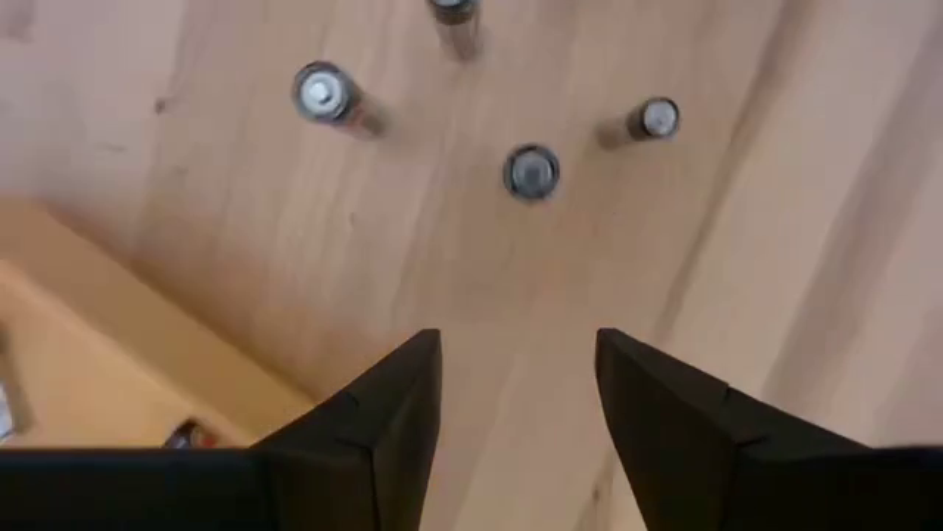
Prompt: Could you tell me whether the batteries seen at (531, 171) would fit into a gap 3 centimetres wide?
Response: Yes

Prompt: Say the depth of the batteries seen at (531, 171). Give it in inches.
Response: It's 4.7 inches away.

